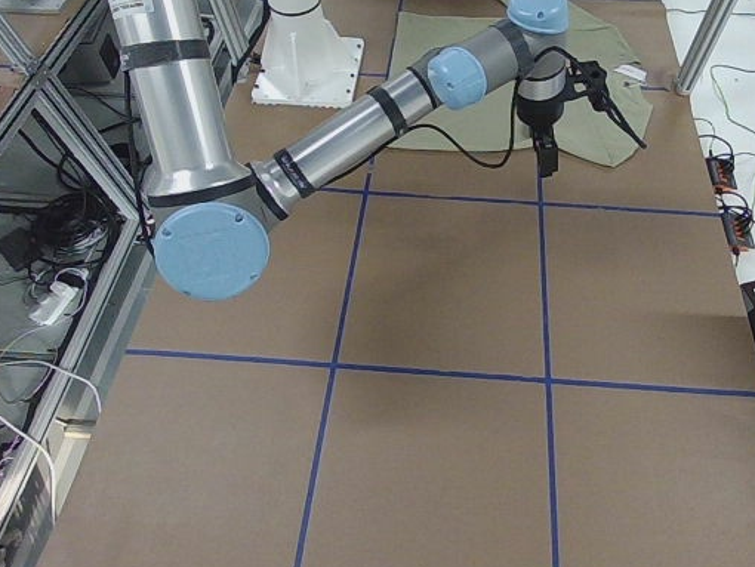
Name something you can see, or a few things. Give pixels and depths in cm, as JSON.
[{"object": "white hang tag", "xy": [625, 70], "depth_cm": 148.4}, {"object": "white base plate", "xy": [305, 62], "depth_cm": 138.1}, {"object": "white power strip", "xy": [59, 295], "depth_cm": 184.2}]
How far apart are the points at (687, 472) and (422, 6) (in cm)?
137.5
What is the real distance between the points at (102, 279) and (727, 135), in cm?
206.2
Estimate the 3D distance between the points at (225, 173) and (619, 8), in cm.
142.6
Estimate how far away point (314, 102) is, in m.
1.403
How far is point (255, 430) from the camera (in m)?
0.955
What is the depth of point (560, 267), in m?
1.143
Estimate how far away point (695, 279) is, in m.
1.124
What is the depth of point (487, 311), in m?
1.087
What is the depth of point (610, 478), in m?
0.911
